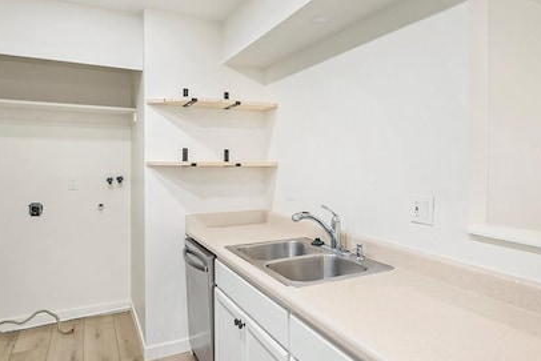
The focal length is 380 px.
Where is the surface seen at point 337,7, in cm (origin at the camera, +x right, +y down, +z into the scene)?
(33, -84, 178)

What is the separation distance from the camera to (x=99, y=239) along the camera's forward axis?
11.6ft

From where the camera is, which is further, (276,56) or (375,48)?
(276,56)

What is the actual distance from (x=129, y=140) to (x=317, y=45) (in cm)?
200

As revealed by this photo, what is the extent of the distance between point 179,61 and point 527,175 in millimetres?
2415

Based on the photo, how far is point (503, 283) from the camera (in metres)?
1.24

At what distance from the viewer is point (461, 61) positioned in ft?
4.58

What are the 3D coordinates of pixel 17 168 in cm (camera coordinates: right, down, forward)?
(-196, -10, 324)

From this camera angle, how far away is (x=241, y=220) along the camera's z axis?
305 centimetres

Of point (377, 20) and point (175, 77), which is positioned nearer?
point (377, 20)

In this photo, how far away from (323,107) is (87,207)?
7.53ft

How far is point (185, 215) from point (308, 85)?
1301 mm

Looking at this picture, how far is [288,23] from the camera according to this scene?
2.02 m

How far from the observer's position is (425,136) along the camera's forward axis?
5.16 ft

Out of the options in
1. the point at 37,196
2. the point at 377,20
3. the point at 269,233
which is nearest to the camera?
the point at 377,20

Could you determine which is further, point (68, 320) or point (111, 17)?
point (68, 320)

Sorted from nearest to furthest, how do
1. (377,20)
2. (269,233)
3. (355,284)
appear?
(355,284) < (377,20) < (269,233)

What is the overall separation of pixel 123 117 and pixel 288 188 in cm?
173

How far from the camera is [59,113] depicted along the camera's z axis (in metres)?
3.33

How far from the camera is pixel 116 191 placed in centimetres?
355

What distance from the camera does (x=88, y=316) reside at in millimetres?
3507

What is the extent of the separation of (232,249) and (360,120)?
989 mm

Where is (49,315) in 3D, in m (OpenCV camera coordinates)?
(-1.78, 1.09, 3.39)
